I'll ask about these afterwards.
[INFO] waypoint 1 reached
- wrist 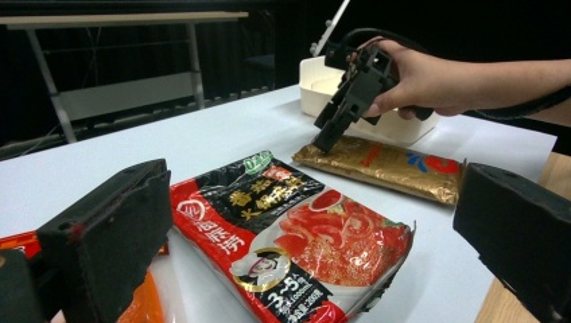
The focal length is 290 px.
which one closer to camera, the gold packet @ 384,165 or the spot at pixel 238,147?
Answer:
gold packet @ 384,165
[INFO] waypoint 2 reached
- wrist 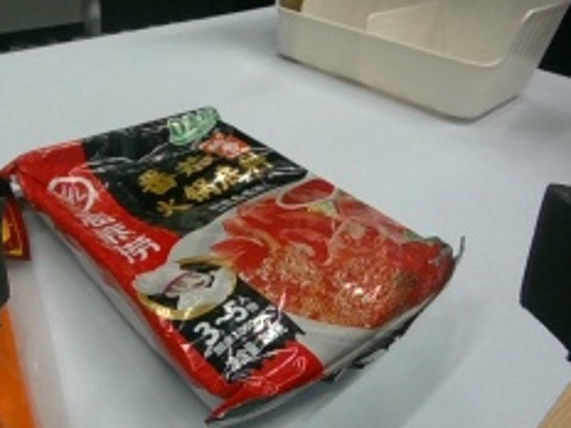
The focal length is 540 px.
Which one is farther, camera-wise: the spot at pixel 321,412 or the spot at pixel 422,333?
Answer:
spot at pixel 422,333
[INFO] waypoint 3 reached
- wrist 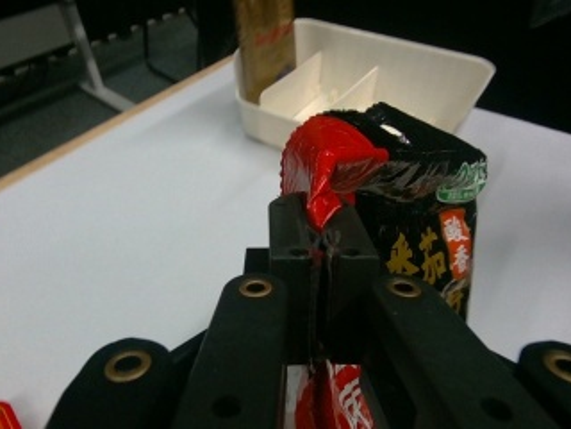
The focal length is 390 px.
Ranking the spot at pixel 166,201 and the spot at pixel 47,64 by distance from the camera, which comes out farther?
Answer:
spot at pixel 47,64
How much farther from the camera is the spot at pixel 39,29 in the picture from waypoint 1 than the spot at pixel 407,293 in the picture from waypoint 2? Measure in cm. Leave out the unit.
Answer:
126.7
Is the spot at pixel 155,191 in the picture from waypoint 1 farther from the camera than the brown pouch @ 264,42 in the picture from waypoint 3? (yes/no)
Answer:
No
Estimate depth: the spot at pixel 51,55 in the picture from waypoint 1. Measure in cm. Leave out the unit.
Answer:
154.7
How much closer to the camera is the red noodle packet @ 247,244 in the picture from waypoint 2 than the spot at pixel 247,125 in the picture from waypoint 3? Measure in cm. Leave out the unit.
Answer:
20.2
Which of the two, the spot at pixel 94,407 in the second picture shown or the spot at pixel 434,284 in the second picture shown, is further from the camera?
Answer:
spot at pixel 434,284 in the second picture shown
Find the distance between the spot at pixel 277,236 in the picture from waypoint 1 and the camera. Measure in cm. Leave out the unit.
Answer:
22.1
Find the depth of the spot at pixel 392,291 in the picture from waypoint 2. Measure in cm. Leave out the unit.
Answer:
22.1
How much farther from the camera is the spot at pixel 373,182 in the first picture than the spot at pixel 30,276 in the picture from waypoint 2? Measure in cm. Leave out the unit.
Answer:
9.3
